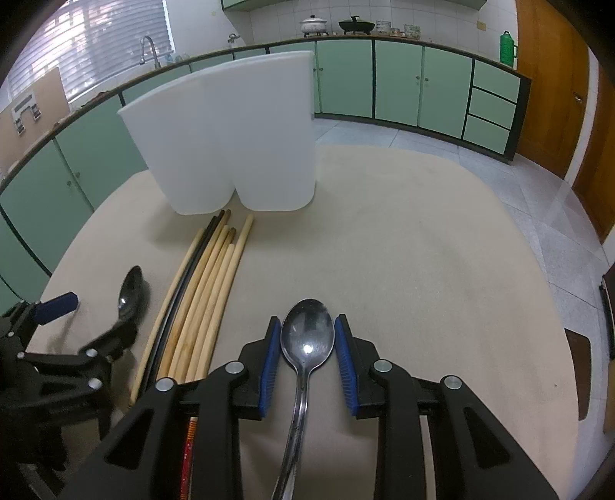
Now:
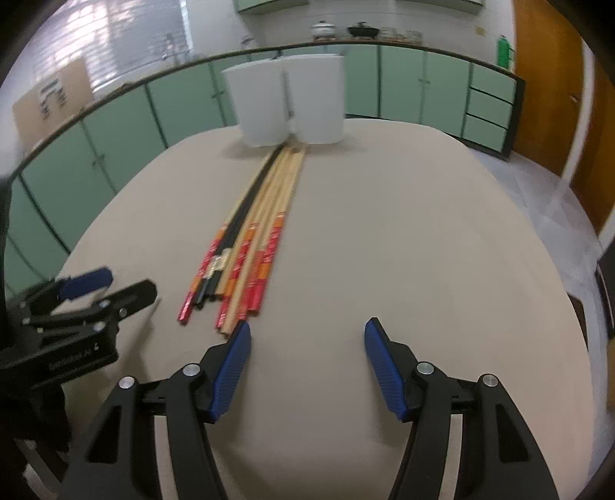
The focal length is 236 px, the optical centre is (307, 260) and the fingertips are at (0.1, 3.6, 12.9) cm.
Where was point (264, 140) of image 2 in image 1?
[196, 206]
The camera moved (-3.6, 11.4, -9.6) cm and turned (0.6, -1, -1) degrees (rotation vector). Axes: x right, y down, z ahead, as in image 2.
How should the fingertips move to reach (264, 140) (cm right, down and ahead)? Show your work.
Same point in image 1: (196, 206)
Lens distortion: too large to triangulate
Depth ≈ 27.9 cm
Right of the camera ≈ -5.7 cm
Down from the camera ≈ -15.9 cm
Offset = (right, down, depth) - fingertips = (-5.7, -15.9, 27.9) - (0.1, 3.6, 12.9) = (-5.8, -19.5, 15.0) cm
Would the fingertips close on that exact spot? no
